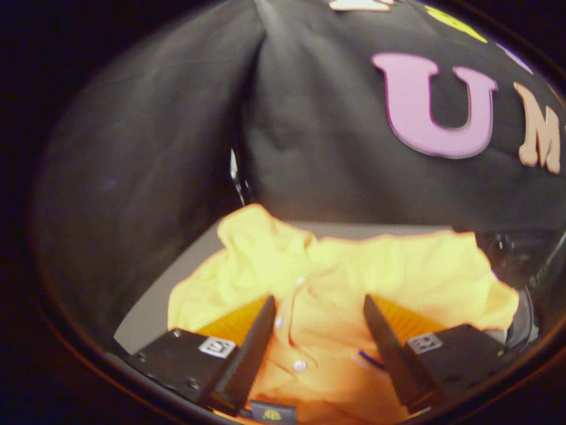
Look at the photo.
From the viewpoint of this shot, is the black cloth wall at (177, 147) under 0.61 m away? Write 1 for yes and 0 for no.
1

Give me the depth of the surface at (196, 156).
0.40 m

Tell me: the surface at (198, 342) or the surface at (291, 117), which is nearer the camera?
the surface at (198, 342)

I want the one farther from the camera, the surface at (385, 164) or the surface at (279, 136).
the surface at (279, 136)

What is the depth value of the surface at (314, 92)?
0.37 m

Depth reading at the surface at (394, 99)?
0.30 m

Estimate the true distance between the surface at (279, 136) and the black cloth wall at (177, 147).
0.26 m

